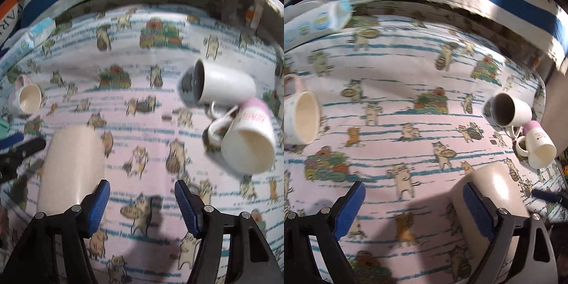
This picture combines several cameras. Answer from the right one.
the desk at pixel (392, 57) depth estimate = 6.5 in
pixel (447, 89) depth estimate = 9.8 in
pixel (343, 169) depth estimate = 5.9 in
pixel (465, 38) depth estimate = 8.7 in
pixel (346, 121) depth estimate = 8.0 in
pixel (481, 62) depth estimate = 8.3 in
